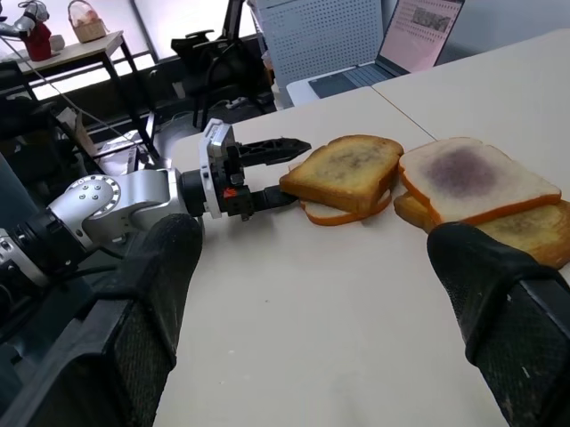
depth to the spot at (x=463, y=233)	9 cm.
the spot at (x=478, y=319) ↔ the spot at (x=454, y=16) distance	107 cm.
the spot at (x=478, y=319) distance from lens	8 cm.
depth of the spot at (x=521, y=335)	7 cm.
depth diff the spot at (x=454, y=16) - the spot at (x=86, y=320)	84 cm.
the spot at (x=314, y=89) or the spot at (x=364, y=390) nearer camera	The spot at (x=364, y=390).
